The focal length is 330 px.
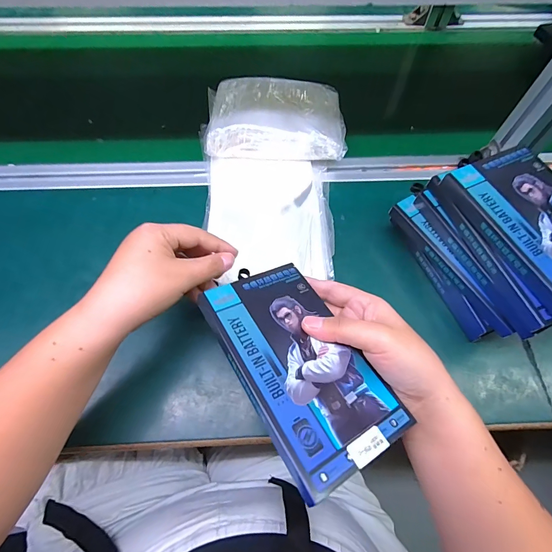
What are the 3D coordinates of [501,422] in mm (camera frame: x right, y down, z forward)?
(213, 139, 310)

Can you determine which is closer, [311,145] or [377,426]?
[377,426]

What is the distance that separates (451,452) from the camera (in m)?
0.237

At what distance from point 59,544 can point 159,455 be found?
121mm

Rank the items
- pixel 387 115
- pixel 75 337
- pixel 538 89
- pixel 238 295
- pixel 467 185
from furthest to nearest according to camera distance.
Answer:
pixel 387 115
pixel 538 89
pixel 467 185
pixel 238 295
pixel 75 337

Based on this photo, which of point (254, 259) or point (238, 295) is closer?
point (238, 295)

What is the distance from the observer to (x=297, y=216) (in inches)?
15.67

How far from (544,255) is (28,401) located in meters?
0.395

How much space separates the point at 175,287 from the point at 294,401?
0.398 ft

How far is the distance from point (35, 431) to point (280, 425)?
0.542ft

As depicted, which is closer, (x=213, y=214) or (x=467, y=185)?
(x=467, y=185)

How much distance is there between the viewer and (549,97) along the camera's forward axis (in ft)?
1.119

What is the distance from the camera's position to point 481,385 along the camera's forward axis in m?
0.323

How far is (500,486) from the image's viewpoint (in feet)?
0.748

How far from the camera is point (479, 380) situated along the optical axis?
32.5 centimetres

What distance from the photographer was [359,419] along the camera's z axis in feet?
0.742

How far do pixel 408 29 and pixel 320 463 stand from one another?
715 mm

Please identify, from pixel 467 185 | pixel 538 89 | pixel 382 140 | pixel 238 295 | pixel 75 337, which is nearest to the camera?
pixel 75 337

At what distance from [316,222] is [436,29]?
49.5 centimetres

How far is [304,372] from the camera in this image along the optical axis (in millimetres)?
241

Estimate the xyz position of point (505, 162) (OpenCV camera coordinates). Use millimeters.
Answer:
(217, -107, 311)

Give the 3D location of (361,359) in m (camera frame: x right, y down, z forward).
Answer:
(0.067, 0.066, 0.257)

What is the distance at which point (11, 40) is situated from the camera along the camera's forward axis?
21.52 inches
